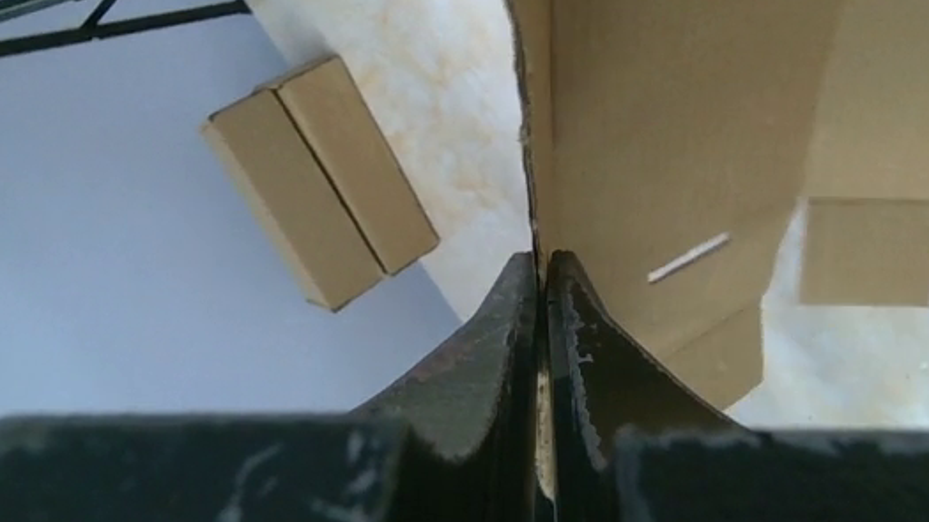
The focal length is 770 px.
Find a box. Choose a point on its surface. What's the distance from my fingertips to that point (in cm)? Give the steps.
Where the fingertips would meet: pixel (546, 264), depth ≈ 14.9 cm
Box: pixel (298, 140), depth ≈ 60.2 cm
Forward = object depth − fingertip depth = 60.2 − 14.9 = 45.3 cm
Right of the fingertips ≈ -20.8 cm
Down from the fingertips ≈ -3.5 cm
Distance = √(forward² + right² + down²) = √(45.3² + (-20.8)² + (-3.5)²) = 50.0 cm
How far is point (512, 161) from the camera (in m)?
0.487
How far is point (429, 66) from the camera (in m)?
0.498
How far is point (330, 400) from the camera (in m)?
0.720
